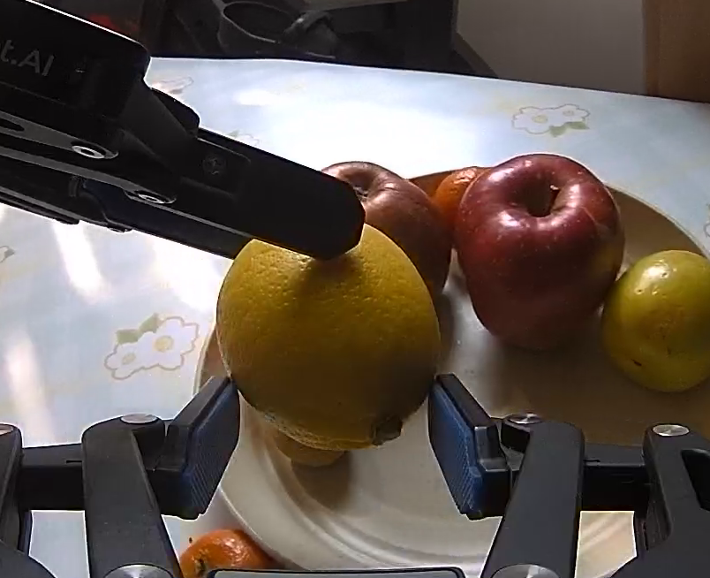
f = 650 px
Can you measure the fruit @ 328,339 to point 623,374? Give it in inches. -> ~5.0 in
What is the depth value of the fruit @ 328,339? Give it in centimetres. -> ~12.9 cm
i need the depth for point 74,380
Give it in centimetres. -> ~28.1 cm
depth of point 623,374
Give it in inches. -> ~8.2 in
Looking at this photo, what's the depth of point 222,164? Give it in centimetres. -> ~12.4 cm
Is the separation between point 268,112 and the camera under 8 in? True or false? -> false
